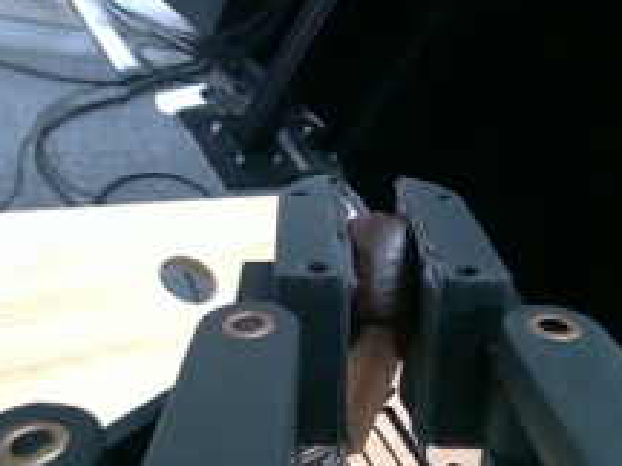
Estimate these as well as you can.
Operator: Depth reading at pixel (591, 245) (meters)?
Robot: 1.24m.
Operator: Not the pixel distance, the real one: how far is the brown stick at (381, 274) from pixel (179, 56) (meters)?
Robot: 2.09m.
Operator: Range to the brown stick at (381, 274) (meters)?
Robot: 0.10m.
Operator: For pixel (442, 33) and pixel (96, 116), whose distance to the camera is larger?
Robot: Pixel (96, 116).
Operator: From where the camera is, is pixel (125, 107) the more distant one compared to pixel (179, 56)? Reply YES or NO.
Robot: NO.
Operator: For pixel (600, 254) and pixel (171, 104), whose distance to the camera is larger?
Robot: Pixel (171, 104).
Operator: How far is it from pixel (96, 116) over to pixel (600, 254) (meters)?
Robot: 1.26m.
